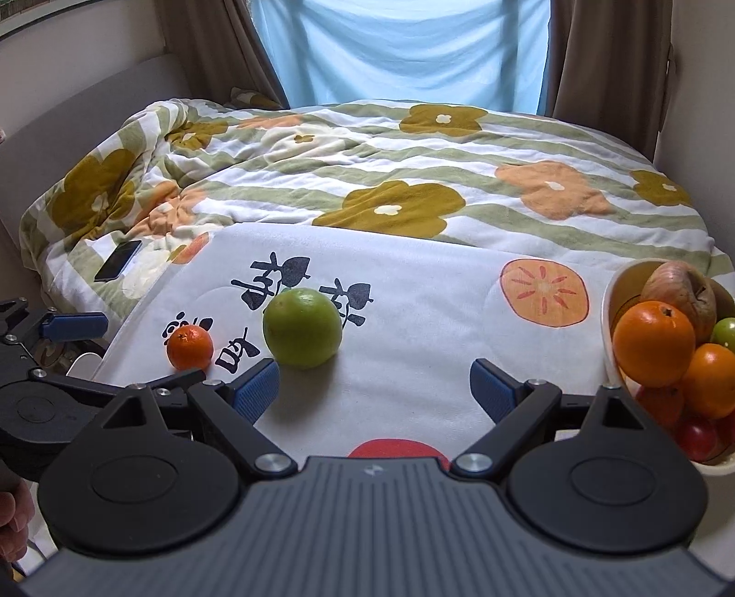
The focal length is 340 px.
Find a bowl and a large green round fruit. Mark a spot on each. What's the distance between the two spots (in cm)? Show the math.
Bowl: at (624, 289), depth ~ 22.3 cm
Large green round fruit: at (302, 324), depth ~ 20.9 cm
Gap in the image plane ~ 24.8 cm
Depth gap = 22.3 - 20.9 = 1.4 cm
Total distance = sqrt(gap in the image plane**2 + depth gap**2) = sqrt(24.8**2 + 1.4**2) = 24.8 cm
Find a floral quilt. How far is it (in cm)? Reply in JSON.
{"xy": [511, 183], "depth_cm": 71.8}
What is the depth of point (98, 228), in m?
0.690
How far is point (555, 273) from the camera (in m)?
0.276
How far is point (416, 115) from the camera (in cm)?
103.4
